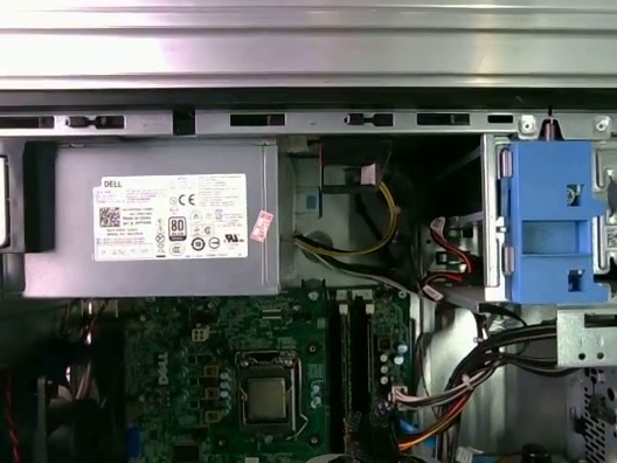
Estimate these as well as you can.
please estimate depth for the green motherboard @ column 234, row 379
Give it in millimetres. About 375 millimetres.
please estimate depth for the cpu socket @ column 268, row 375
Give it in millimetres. About 373 millimetres.
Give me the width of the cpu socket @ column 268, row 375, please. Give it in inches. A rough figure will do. About 2 inches.
